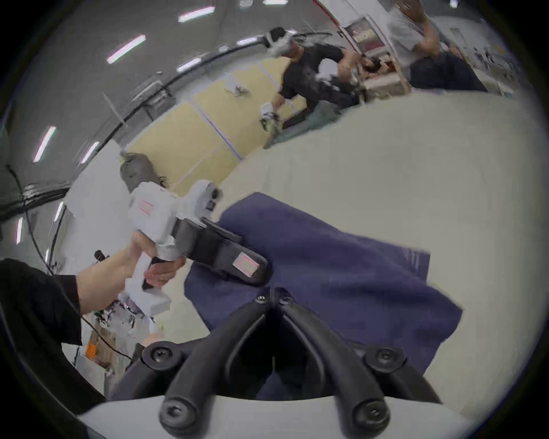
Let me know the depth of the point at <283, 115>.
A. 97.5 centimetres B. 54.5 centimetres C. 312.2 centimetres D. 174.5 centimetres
D
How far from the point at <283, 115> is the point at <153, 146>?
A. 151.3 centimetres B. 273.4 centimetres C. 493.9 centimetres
A
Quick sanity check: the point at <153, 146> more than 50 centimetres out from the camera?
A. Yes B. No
A
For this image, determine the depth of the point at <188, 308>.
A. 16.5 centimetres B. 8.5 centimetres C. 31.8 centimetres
C
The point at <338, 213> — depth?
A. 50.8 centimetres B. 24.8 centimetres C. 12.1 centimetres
B
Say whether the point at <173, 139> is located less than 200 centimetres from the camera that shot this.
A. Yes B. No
A
